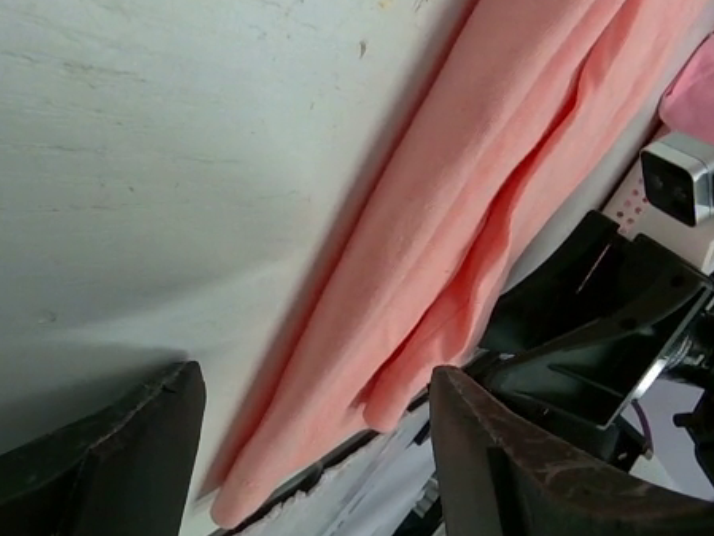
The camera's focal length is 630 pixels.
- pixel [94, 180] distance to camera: 9 cm
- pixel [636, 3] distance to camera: 21 cm
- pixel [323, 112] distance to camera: 13 cm
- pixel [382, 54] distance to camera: 14 cm
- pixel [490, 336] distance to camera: 38 cm
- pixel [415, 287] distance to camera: 22 cm
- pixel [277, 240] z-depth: 15 cm
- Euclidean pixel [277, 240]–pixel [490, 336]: 26 cm
